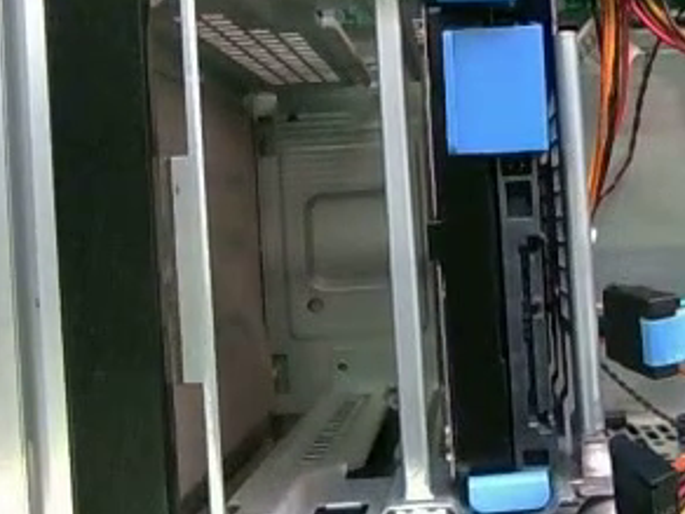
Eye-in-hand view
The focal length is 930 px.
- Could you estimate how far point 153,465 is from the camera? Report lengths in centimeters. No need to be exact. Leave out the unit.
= 18
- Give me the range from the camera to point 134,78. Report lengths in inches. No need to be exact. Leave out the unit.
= 7
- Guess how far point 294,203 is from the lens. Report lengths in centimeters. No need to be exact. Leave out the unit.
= 35
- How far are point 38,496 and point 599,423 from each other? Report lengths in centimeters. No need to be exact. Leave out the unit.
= 25
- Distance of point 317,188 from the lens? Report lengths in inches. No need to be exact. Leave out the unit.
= 14
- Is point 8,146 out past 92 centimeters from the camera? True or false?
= false
